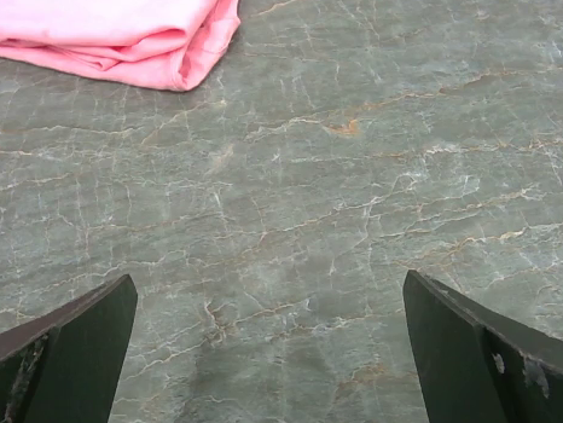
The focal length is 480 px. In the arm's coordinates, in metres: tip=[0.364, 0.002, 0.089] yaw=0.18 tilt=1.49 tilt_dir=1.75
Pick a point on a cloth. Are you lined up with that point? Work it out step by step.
Cloth: pixel (128, 9)
Spot straight below the gripper: (281, 367)
Offset right in the image: about -0.097 m
Offset up in the image: about 0.232 m
Image right, in the arm's axes = (cos(yaw), sin(yaw)) = (cos(0.18), sin(0.18)) = (0.984, 0.179)
Image up, in the arm's axes = (-sin(yaw), cos(yaw)) = (-0.179, 0.984)
Move = offset right * image right + offset up * image up = -0.097 * (0.984, 0.179) + 0.232 * (-0.179, 0.984) = (-0.137, 0.211) m
Goal = tip + move = (0.364, 0.002) + (-0.137, 0.211) = (0.227, 0.213) m
Distance to move = sqrt((-0.137)^2 + 0.211^2) = 0.252 m
Lined up (within 0.02 m)? 0.252 >= 0.02, so no
